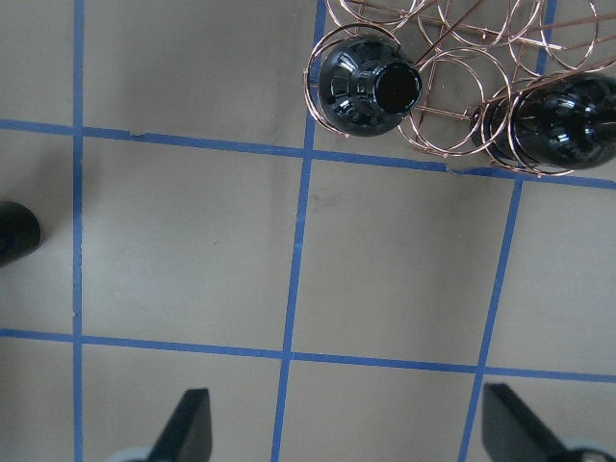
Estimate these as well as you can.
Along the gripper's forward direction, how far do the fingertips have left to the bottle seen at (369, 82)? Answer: About 9.3 centimetres
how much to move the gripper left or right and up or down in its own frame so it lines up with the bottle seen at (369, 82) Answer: Right by 1.9 centimetres; up by 12.7 centimetres
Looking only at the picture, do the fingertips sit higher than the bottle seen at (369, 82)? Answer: No
